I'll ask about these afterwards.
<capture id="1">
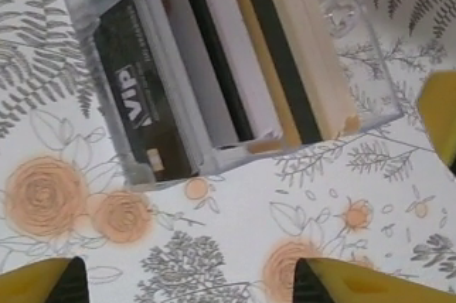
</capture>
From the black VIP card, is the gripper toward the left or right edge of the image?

Right.

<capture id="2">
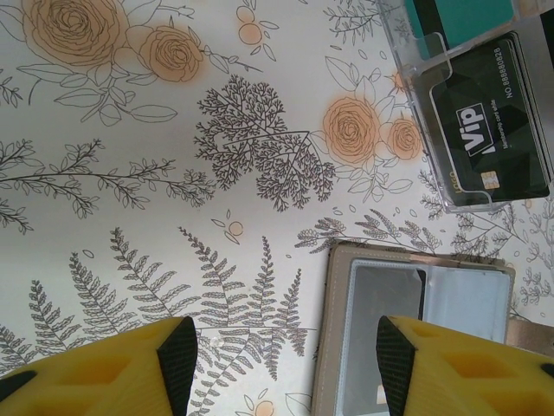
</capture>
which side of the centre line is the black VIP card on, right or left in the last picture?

Right.

